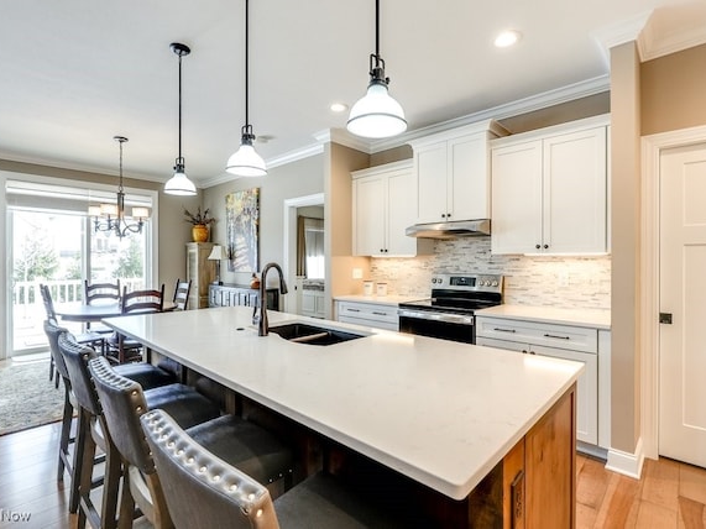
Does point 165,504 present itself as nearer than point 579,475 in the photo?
Yes

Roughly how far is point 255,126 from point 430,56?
6.81ft

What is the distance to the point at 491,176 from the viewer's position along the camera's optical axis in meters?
3.27

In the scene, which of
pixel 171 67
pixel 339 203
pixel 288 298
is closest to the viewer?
pixel 171 67

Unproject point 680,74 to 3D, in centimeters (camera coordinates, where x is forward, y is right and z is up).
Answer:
(240, 206, 119)

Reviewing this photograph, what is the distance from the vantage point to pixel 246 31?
2179 mm

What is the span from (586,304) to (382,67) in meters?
2.45

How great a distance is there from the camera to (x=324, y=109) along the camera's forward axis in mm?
3599

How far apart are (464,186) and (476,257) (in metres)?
0.73

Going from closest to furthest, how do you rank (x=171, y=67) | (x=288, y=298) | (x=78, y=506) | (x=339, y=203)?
1. (x=78, y=506)
2. (x=171, y=67)
3. (x=339, y=203)
4. (x=288, y=298)

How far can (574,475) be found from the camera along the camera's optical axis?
1502mm

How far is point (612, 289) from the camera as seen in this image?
240 cm

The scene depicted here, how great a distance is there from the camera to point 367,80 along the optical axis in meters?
3.01

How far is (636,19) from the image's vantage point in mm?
2200

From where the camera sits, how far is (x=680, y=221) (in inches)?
95.5

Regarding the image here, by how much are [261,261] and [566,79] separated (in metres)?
4.17

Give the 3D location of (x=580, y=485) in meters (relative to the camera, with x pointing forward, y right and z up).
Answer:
(2.26, 1.35, -1.31)

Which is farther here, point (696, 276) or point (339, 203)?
point (339, 203)

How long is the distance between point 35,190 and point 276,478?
5883 mm

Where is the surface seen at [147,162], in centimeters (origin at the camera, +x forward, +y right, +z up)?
(548, -291, 145)

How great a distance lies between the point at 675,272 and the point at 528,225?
3.19ft

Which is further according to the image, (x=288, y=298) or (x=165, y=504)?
(x=288, y=298)

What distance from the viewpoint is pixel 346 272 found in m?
4.37
